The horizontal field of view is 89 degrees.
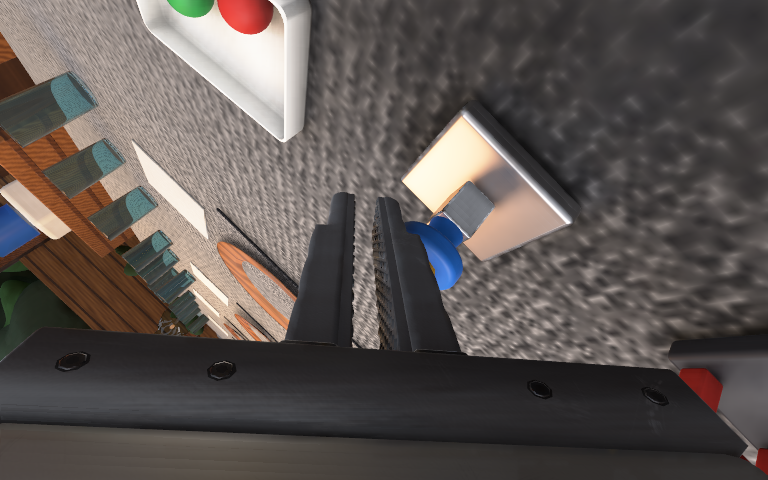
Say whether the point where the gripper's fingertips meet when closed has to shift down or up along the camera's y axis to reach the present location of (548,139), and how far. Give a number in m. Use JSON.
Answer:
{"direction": "up", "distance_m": 0.042}

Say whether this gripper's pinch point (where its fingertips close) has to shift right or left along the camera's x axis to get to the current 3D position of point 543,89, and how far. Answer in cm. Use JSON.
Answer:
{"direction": "right", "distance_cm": 9.0}

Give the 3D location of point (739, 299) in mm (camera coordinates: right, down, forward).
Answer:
(185, 31, 205)

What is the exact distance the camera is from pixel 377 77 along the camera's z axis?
26.2 centimetres

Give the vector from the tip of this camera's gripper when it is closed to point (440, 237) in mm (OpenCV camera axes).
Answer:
(41, 11, 3)

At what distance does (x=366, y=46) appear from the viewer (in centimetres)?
25.0

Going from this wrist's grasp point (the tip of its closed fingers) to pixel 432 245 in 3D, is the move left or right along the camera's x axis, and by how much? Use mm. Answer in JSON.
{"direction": "right", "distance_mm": 36}

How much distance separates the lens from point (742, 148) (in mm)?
161

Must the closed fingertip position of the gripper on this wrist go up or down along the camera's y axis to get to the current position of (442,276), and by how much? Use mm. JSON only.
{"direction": "down", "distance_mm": 33}

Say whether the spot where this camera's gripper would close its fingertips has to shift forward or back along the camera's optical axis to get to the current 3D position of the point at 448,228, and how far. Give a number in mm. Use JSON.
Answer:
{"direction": "forward", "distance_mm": 21}

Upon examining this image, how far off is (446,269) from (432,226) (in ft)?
0.104

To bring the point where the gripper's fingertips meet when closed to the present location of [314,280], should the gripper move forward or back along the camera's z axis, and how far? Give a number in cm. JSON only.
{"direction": "back", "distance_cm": 8.8}

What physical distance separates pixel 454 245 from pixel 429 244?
29mm

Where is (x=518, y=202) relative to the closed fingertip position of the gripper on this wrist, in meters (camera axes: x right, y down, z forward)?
(0.090, -0.010, 0.024)

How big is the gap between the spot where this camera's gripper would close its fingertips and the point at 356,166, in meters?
0.151

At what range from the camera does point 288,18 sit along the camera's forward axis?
0.243 metres

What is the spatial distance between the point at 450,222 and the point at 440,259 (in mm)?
31

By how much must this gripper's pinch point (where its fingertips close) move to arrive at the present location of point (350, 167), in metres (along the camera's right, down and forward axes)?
(-0.019, -0.053, 0.148)

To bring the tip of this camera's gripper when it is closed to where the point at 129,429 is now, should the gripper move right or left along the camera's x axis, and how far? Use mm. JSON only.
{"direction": "left", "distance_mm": 26}

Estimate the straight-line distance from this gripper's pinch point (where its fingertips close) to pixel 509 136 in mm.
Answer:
93
